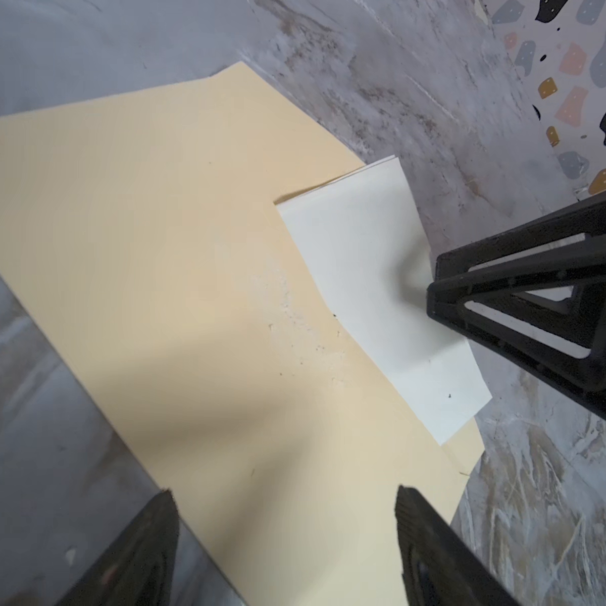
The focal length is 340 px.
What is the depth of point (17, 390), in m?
0.091
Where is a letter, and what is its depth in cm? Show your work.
Location: (366, 272)
Opposite edges: (336, 179), (448, 438)
Size in the image = sqrt((448 - 336)**2 + (438 - 179)**2) = 282 px
Real size ~ 13.7 cm
Depth = focal length * real size / size in the image = 340 * 13.7 / 282 = 16.5 cm
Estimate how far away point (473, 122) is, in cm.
31.4
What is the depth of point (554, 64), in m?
0.465
